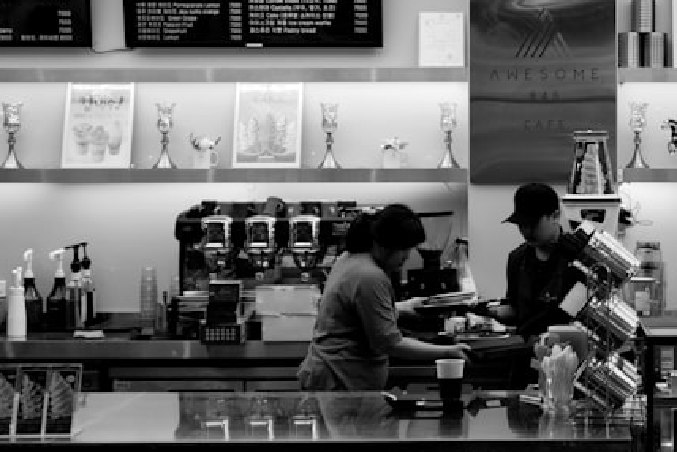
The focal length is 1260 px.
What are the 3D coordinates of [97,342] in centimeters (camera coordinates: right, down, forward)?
(-101, 49, 553)

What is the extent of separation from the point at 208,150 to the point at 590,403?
10.7 ft

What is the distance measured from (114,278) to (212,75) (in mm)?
1127

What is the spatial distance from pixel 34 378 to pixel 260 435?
1.87ft

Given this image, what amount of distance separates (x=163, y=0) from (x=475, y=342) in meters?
2.29

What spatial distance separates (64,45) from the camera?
619 centimetres

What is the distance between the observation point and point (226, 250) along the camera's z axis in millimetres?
5697

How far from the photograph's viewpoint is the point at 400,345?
13.6 feet

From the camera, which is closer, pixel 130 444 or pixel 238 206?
pixel 130 444

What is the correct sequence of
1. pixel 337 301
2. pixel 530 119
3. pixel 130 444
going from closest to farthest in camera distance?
pixel 130 444 < pixel 337 301 < pixel 530 119

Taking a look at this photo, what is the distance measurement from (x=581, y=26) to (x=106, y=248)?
2535mm

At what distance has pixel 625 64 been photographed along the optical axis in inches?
227

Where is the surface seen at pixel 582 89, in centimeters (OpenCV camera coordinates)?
(110, -62, 561)

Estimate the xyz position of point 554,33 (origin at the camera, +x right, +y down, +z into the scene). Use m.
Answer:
(0.97, -0.87, 5.62)

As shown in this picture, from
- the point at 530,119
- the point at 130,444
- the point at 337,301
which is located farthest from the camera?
the point at 530,119

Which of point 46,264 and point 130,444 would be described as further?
point 46,264

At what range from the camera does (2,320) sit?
5.86 meters

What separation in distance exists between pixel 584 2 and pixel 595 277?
8.86 ft

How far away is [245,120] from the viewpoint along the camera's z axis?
6.13 m

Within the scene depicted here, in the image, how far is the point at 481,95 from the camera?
5694 mm

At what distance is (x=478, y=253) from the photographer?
5.76 metres

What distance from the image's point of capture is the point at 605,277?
3.20 meters
